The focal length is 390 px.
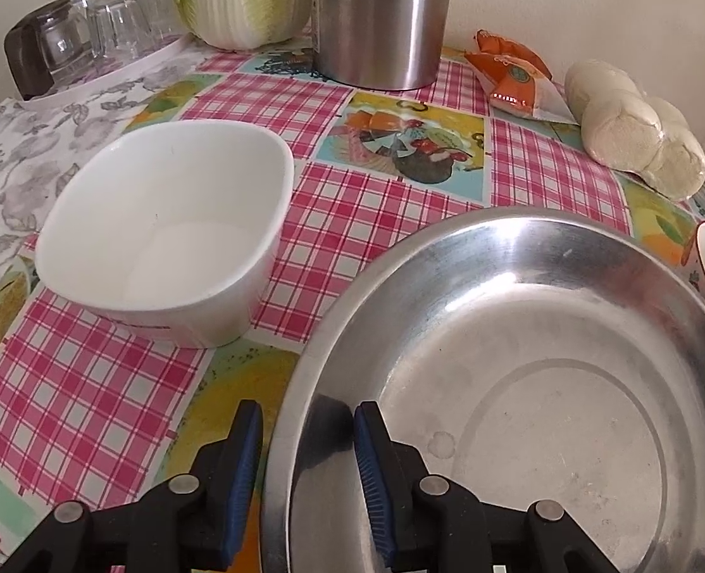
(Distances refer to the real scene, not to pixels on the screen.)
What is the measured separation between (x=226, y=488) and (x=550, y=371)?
0.451 feet

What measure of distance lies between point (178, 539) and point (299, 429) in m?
0.047

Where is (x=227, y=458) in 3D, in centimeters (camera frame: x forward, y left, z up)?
(8.3, 2.9, -4.1)

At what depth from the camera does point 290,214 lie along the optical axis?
22.3cm

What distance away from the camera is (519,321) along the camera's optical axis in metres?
0.162

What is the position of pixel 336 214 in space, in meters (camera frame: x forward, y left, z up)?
(0.226, 0.009, 0.042)

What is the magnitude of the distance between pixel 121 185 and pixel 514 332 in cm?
20.3

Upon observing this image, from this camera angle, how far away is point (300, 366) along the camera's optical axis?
0.111 metres

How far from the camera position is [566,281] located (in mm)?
169

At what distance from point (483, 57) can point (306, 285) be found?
301 millimetres

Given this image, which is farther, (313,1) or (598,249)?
(313,1)

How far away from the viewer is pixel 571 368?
0.152m

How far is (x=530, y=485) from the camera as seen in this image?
12.3 cm

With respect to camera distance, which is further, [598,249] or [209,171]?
[209,171]

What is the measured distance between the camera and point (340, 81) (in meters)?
0.329

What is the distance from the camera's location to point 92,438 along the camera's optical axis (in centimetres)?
14.0

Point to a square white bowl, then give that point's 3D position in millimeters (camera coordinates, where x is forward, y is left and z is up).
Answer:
[165, 237], at (203, 106, 30)

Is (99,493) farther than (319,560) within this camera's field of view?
Yes
